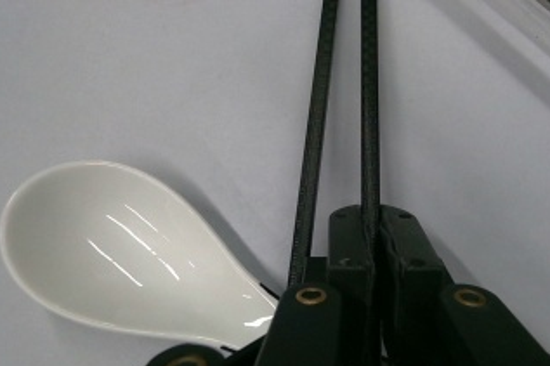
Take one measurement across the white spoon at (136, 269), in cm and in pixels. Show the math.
True size ≈ 4.1 cm
Endpoints: (121, 330), (158, 182)
Size in the image = √((158 − 121)² + (330 − 182)²) = 153 px
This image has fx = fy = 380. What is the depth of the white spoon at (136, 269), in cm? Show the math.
Distance = focal length × true size / size in the image = 380 × 4.1 / 153 = 10.2 cm
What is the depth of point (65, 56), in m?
0.140
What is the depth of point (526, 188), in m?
0.116
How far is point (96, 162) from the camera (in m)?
0.102
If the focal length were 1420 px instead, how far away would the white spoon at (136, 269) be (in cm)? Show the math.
Distance = focal length × true size / size in the image = 1420 × 4.1 / 153 = 38.1 cm
